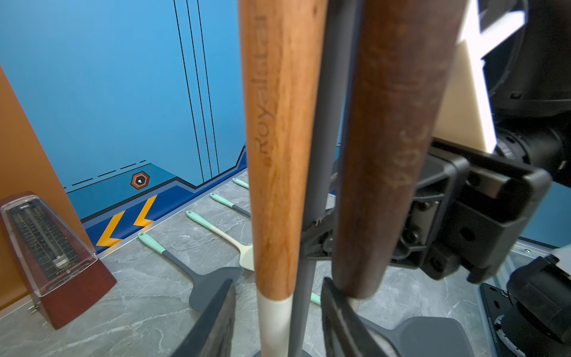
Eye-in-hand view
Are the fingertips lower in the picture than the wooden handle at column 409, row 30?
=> Yes
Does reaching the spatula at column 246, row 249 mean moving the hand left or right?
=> Left
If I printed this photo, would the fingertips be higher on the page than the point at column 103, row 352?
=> Yes
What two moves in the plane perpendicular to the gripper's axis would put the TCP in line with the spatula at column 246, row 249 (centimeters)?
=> Left: 7.6 centimeters, down: 26.6 centimeters
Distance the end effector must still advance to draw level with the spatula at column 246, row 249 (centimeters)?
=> 28.0 centimeters
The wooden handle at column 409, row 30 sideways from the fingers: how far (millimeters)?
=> Right: 23 millimeters
